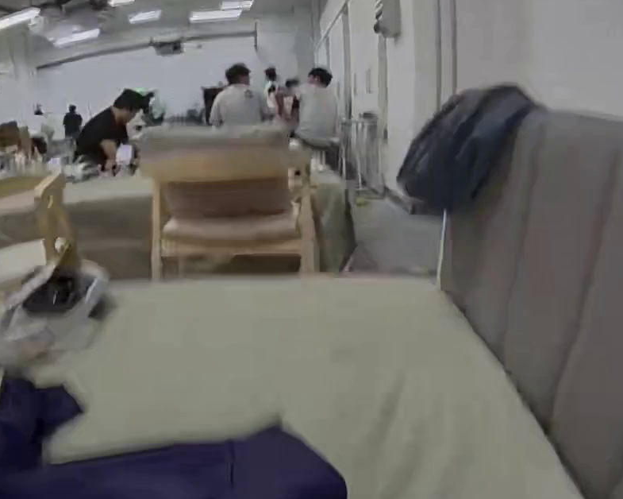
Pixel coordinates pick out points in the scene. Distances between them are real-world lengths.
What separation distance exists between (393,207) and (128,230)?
2.455 meters

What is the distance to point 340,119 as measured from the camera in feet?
16.696

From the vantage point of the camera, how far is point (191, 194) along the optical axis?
1481 mm

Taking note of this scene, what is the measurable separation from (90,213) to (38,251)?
1.852ft

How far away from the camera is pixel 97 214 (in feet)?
5.959

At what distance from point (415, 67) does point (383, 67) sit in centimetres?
55.3

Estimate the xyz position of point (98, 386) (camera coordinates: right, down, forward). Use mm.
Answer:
(-285, 173, 535)

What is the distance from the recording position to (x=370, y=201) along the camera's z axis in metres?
4.120

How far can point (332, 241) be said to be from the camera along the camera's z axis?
86.15 inches

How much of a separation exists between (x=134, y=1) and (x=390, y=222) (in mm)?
5295

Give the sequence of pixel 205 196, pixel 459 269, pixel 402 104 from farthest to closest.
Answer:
pixel 402 104 > pixel 205 196 > pixel 459 269

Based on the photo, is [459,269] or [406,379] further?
[459,269]

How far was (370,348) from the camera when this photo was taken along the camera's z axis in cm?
65.6

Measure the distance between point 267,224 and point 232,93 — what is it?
3.378 meters

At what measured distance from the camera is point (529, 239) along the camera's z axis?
0.512 meters

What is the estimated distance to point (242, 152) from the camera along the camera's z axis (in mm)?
1324

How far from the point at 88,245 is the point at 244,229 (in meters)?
0.833

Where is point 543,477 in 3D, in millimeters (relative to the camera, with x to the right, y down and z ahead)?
(263, 220, 410)

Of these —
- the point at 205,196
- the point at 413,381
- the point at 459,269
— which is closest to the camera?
the point at 413,381

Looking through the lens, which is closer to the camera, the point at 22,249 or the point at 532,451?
the point at 532,451

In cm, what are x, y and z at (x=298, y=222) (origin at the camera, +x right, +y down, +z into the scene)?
(-4.4, -9.8, 167.0)

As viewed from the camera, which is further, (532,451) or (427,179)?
(427,179)

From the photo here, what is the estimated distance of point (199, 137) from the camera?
4.247 ft
